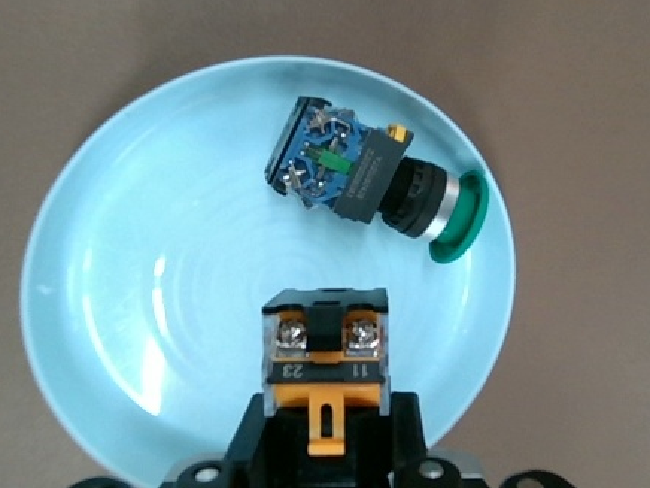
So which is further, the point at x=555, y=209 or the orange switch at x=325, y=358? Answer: My answer is the point at x=555, y=209.
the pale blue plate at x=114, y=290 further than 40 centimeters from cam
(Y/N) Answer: N
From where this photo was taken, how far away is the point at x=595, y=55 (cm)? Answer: Close to 23.2 centimeters.
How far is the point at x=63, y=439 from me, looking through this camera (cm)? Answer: Its depth is about 24.5 centimeters.
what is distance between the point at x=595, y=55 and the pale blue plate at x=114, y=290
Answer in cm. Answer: 21.7 centimeters
